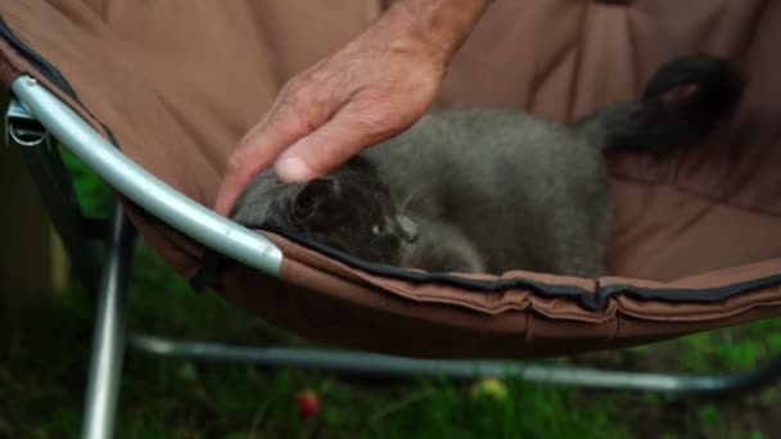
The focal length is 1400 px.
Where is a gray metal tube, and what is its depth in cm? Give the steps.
Position in the image: (145, 184)
Opposite edges: (12, 89), (279, 274)
Size in the image = sqrt((279 - 12)^2 + (274 - 89)^2) = 325 px
True size ≈ 17.4 cm
Depth = focal length * true size / size in the image = 1400 * 17.4 / 325 = 75.0 cm
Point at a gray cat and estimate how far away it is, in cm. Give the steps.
Position in the image: (493, 182)
Opposite edges: (239, 221), (732, 105)
Size in the image = sqrt((732 - 239)^2 + (221 - 105)^2) = 506 px
True size ≈ 36.8 cm
Depth = focal length * true size / size in the image = 1400 * 36.8 / 506 = 101.8 cm
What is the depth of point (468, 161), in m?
1.02
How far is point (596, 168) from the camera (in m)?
1.04
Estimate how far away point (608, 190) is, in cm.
104.1
